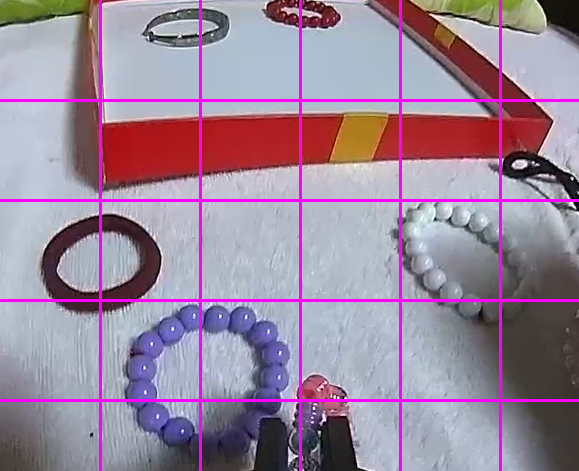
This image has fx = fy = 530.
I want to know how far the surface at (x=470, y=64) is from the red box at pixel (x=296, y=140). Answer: Around 0.20 m.
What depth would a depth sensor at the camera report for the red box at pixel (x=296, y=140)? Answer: Around 0.25 m.
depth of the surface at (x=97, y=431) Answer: Around 0.15 m.
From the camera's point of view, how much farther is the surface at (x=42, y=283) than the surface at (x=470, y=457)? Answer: Around 0.03 m.
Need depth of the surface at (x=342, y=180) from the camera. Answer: Around 0.26 m.
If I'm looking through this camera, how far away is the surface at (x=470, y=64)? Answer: Around 0.37 m.
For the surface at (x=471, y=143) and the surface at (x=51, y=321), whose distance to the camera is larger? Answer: The surface at (x=471, y=143).
